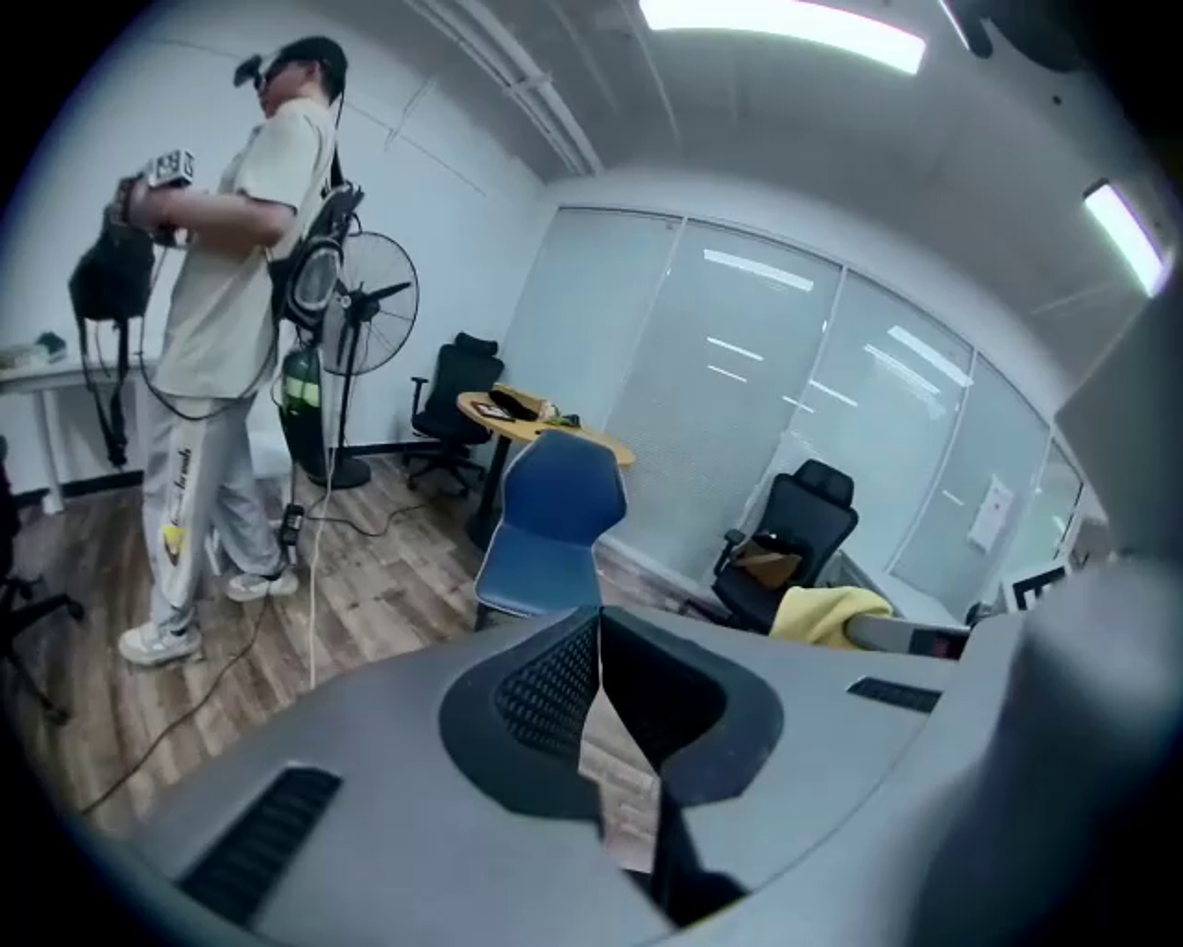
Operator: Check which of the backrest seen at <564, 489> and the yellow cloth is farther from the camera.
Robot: the backrest
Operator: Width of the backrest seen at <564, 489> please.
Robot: 43.0 cm
